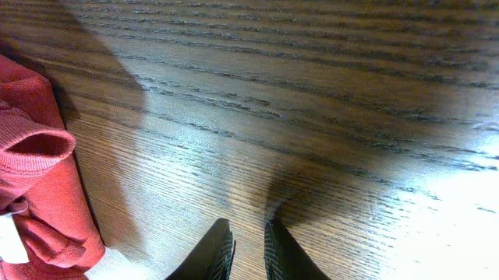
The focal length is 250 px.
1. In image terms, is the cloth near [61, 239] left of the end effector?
Yes.
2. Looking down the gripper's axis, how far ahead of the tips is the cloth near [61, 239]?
43 millimeters.
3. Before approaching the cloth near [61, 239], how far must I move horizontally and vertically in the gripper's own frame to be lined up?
Left: 116 millimeters, down: 51 millimeters.
